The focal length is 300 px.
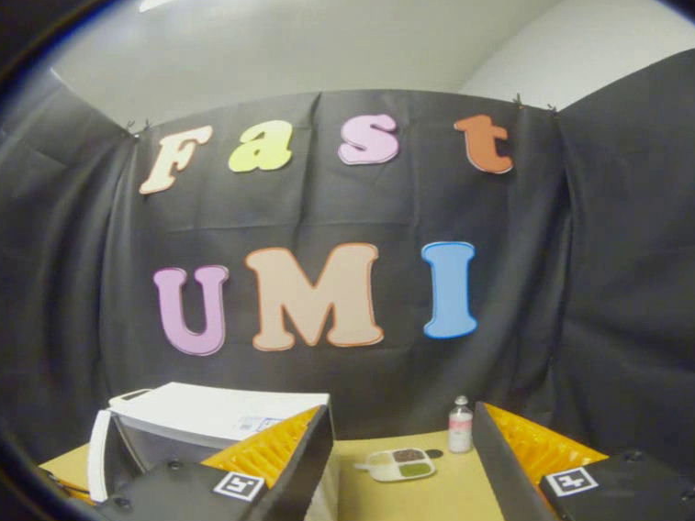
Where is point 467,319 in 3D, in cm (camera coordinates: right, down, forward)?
(33.8, 18.9, 76.4)

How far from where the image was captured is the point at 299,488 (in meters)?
0.076

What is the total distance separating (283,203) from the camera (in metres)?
0.844

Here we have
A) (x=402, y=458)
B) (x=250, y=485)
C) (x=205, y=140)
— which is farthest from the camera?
(x=205, y=140)

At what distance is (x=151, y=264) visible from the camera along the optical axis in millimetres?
807

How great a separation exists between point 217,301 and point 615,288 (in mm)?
1135

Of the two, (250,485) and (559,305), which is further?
(559,305)

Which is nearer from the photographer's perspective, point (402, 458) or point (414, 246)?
point (402, 458)

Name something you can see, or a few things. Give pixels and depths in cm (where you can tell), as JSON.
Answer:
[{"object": "small bottle", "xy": [460, 426], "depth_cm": 56.6}, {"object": "small compartment tray", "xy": [397, 465], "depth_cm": 52.2}, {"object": "microwave", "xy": [216, 415], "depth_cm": 42.1}, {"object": "yellow tabletop", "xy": [418, 516]}]

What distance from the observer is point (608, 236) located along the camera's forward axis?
60.3cm

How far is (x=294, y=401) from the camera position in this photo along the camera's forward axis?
1.708 ft

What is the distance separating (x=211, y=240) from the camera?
0.826 metres

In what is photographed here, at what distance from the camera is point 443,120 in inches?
35.73

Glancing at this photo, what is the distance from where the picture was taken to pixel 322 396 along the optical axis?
546 mm

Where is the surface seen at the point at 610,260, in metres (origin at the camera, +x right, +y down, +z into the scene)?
(0.735, -0.018, 0.584)

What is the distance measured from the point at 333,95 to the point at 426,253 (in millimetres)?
773

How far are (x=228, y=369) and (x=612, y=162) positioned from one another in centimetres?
136.9

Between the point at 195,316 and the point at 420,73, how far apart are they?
2.441 m
